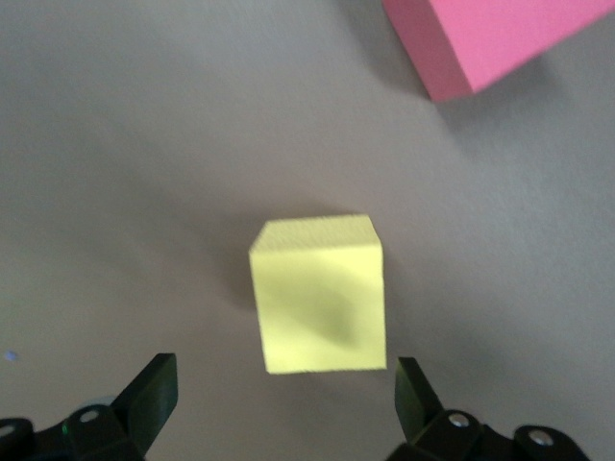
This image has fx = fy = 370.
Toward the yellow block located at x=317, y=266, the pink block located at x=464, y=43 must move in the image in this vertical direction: down.
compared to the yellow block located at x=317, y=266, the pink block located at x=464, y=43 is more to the right in this shot.
